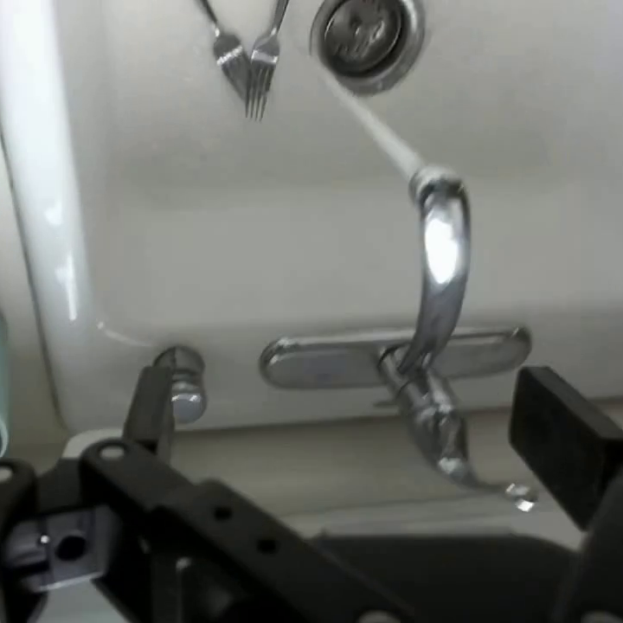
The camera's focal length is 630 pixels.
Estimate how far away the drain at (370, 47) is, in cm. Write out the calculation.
Physical size ~ 11.1 cm
Endpoints: (311, 47), (421, 47)
Apparent size = 421 - 311 = 110 px
Distance = focal length * physical size / apparent size = 630 * 11.1 / 110 = 63.6 cm
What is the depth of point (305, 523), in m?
0.56
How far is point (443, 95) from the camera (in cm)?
66.2
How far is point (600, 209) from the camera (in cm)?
66.3
